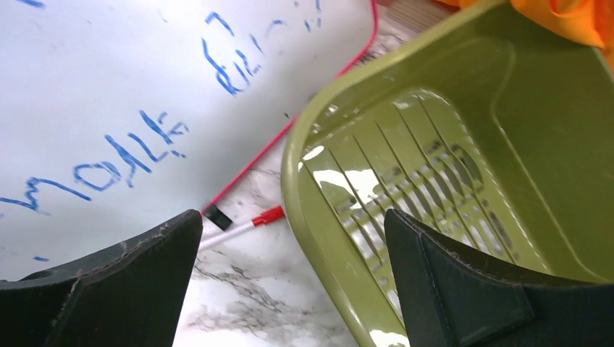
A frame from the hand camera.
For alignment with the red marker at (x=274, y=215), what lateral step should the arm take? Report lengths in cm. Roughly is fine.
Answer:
3cm to the left
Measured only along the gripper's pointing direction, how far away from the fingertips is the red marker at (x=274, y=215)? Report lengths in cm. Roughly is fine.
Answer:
about 10cm
